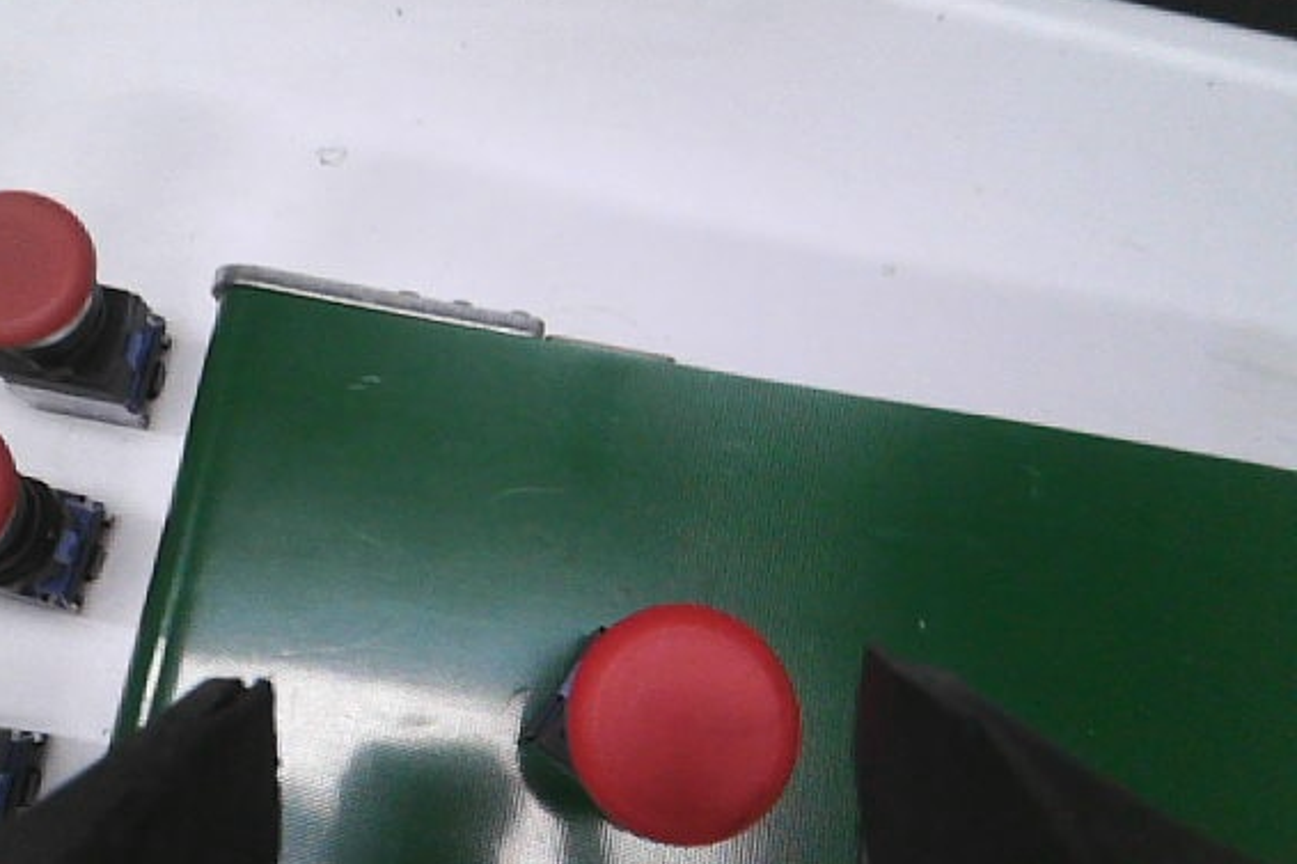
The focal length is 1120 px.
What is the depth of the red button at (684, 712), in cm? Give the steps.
Real size ≈ 3.1 cm
Opposite edges: (684, 606), (684, 844)
Apparent size = 844 − 606 = 238 px
Depth = focal length × real size ÷ apparent size = 1120 × 3.1 ÷ 238 = 14.6 cm
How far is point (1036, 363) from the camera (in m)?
0.356
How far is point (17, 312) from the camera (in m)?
0.254
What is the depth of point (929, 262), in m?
0.362
